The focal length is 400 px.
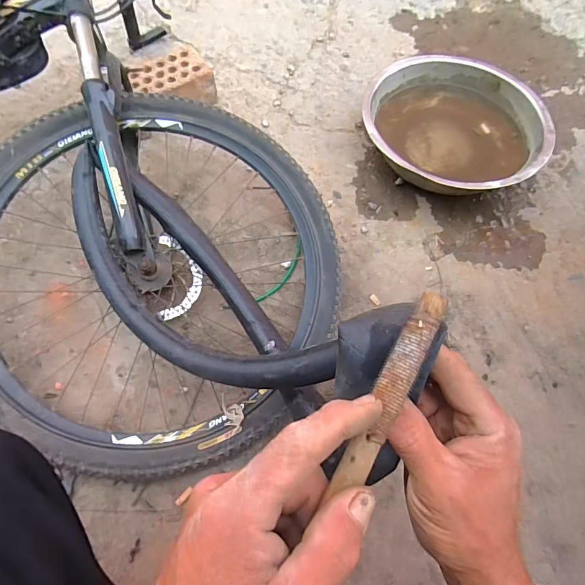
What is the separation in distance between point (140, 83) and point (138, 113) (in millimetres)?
246

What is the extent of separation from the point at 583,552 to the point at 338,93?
103.3cm

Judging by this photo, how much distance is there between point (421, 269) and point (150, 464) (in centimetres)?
58.5

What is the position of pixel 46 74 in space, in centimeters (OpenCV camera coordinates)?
(-62.3, -55.3, 103.5)

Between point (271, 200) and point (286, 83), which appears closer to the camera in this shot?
point (271, 200)

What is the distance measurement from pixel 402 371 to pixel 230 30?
1.215 m

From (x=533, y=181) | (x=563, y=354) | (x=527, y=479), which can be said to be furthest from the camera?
(x=533, y=181)

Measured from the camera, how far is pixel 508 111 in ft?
2.945

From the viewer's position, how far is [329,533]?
0.179m

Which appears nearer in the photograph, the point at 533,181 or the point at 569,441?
the point at 569,441

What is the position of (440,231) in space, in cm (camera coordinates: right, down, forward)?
(30.7, -12.6, 82.6)

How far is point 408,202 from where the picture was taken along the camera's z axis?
2.829ft

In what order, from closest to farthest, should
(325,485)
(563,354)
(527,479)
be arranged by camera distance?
1. (325,485)
2. (527,479)
3. (563,354)

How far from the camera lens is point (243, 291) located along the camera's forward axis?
639 millimetres

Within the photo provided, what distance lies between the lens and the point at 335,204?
2.815 ft

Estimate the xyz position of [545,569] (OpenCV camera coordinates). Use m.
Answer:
(0.374, 0.410, 0.583)

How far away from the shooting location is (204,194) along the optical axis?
87.7cm

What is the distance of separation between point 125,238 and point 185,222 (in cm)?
10.3

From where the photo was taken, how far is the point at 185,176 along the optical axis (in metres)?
0.904

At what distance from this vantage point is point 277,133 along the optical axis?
0.952 meters

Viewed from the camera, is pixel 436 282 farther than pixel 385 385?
Yes

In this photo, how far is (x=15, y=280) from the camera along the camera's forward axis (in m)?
0.792

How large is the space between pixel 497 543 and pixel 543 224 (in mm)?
800
